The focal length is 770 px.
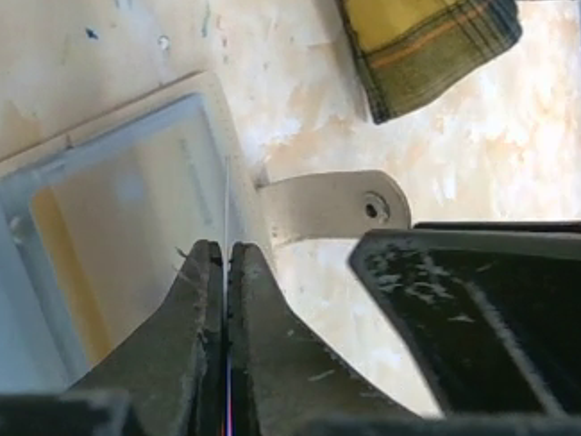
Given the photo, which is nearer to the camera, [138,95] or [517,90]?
[138,95]

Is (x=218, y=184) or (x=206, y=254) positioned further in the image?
(x=218, y=184)

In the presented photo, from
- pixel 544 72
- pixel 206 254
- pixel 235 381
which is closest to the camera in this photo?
pixel 235 381

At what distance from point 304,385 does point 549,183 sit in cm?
40.2

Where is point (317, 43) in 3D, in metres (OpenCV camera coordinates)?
(0.009, -0.062, 0.273)

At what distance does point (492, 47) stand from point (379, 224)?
0.089 m

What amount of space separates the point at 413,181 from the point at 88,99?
171 millimetres

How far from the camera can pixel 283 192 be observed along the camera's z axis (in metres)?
0.249

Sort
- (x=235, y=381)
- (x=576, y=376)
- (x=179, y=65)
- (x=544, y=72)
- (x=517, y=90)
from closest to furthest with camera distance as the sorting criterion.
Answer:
(x=235, y=381) < (x=576, y=376) < (x=179, y=65) < (x=517, y=90) < (x=544, y=72)

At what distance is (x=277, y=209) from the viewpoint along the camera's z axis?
0.829 feet

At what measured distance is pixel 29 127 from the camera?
0.178 m

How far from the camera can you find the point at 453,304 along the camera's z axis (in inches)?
7.19

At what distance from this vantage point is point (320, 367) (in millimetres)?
88

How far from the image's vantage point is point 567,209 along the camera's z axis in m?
0.476

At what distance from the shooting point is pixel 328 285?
27.8cm

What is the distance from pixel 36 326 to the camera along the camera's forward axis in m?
0.180

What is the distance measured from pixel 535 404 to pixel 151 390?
0.112 m

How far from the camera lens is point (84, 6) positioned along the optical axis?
191mm

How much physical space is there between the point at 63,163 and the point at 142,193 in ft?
0.088

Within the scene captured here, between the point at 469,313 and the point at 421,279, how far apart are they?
14 millimetres

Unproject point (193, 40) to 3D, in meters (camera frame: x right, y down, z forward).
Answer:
(-0.029, -0.053, 0.223)

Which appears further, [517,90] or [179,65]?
[517,90]

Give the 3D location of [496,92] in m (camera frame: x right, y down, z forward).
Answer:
(0.103, -0.064, 0.396)
